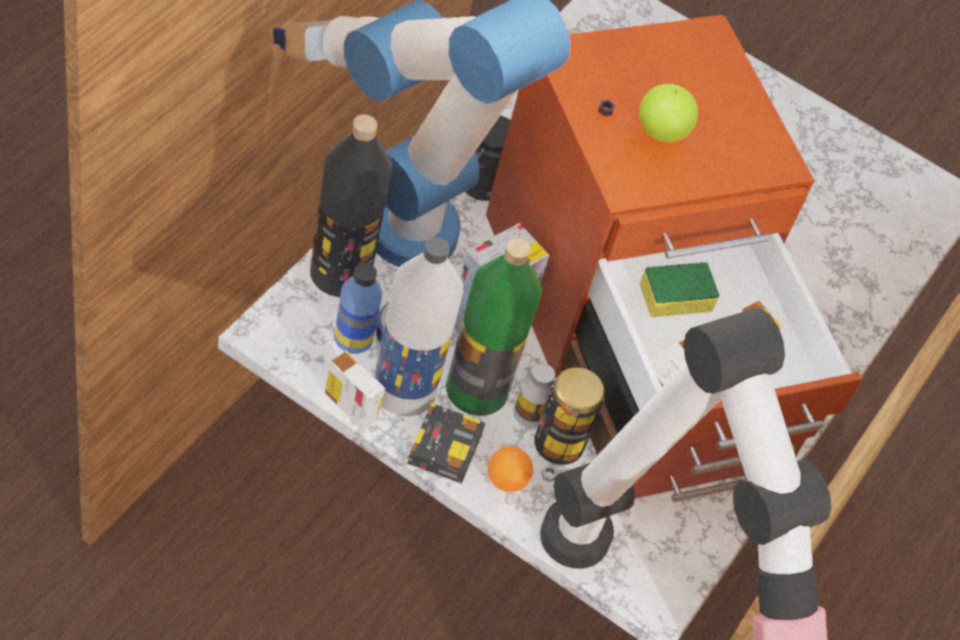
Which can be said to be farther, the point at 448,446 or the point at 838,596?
the point at 838,596

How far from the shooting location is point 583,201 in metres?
2.221

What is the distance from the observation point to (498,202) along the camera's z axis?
2522 mm

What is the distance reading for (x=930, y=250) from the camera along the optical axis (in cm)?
268.9

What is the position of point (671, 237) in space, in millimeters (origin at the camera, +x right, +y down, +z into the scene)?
(241, -104, 2212)

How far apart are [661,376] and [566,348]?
226 millimetres

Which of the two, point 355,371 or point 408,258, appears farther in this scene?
point 408,258

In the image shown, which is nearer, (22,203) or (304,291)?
(304,291)

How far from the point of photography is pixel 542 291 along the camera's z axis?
241.3cm

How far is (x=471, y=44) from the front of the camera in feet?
6.891

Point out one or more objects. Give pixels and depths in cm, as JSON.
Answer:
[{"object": "box", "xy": [446, 443], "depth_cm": 230.5}, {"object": "jar", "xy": [569, 416], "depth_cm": 224.8}]

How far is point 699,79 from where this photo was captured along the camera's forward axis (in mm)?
2308

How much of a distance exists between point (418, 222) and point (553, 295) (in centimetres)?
22.6

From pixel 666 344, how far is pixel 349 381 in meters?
0.412

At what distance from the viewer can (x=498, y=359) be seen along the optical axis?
226.7 centimetres

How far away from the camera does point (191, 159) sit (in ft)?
8.407

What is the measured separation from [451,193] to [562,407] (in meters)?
0.358

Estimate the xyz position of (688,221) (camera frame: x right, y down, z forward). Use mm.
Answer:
(260, -123, 2194)
